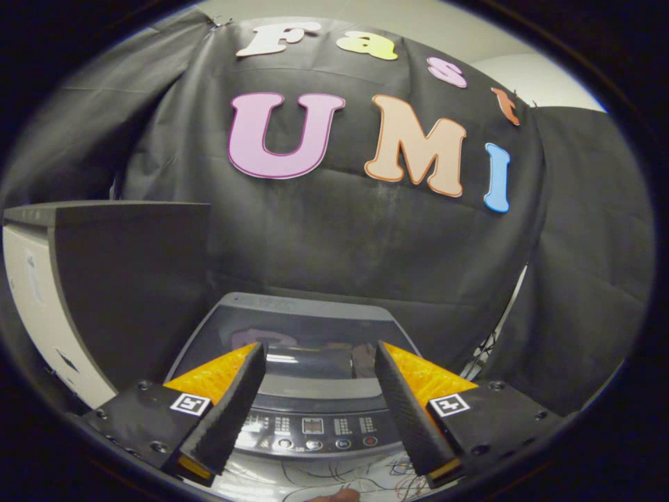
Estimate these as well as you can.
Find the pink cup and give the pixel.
Pink cup not found
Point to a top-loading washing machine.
(302, 317)
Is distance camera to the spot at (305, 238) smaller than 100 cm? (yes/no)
Yes
